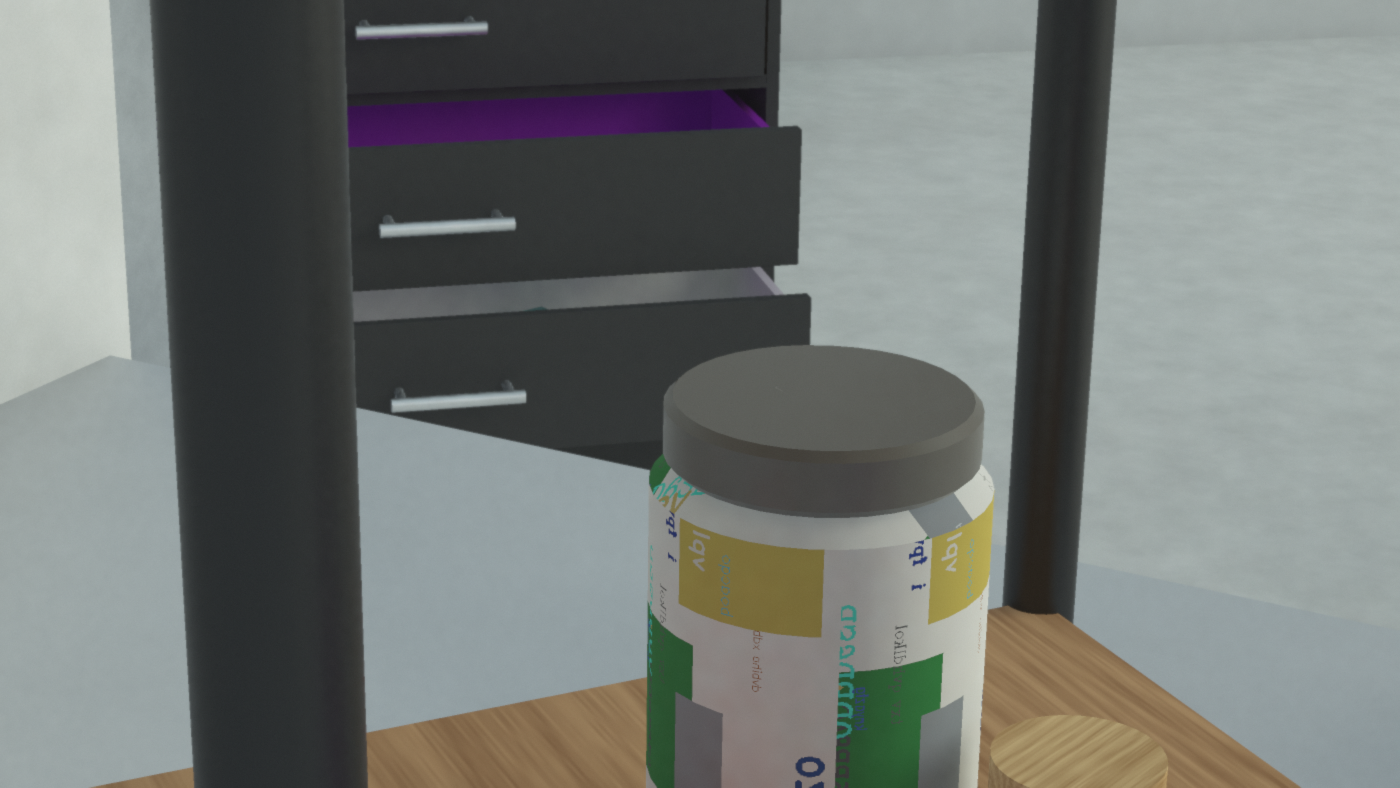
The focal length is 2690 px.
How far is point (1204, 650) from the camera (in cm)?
78.9
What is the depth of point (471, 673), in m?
0.768
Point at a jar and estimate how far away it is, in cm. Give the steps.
Pixel: (817, 574)
Edges: (648, 565), (989, 568)
Size in the image = sqrt((989 - 648)^2 + (568 - 565)^2) = 341 px
Actual size ≈ 7.4 cm
Distance = focal length * actual size / size in the image = 2690 * 7.4 / 341 = 58.4 cm
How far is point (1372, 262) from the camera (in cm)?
323.5
